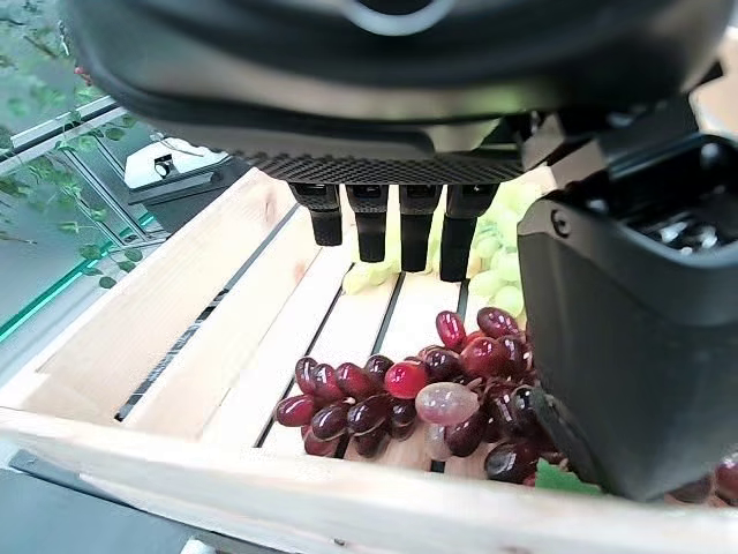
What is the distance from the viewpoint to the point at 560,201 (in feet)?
0.199

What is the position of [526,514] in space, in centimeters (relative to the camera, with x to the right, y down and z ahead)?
(3.1, 5.0, 7.8)

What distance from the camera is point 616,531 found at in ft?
0.229

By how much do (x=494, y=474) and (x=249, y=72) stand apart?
16.9cm

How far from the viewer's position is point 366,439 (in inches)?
7.70

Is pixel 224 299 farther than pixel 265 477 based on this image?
Yes

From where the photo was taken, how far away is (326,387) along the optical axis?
0.683 ft

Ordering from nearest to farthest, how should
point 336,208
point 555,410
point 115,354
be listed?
1. point 555,410
2. point 336,208
3. point 115,354

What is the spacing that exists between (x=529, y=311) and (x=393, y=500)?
0.196 feet

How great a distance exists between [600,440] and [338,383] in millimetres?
156

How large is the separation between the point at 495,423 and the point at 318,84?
16.9cm

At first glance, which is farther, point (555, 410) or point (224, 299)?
point (224, 299)

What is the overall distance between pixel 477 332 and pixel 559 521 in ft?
0.483

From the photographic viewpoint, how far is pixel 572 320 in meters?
0.067

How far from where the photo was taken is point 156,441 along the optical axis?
13.2 cm

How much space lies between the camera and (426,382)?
19.2cm

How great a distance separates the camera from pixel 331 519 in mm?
114

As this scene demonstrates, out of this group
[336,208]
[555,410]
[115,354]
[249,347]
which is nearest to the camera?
[555,410]

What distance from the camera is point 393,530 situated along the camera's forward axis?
103mm

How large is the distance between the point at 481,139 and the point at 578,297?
0.033 m

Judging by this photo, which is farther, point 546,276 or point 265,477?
point 265,477

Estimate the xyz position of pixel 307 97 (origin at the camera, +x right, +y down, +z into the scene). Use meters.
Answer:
(-0.011, -0.026, 0.048)

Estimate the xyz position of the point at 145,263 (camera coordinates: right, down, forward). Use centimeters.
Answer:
(-16.6, -1.8, 23.8)
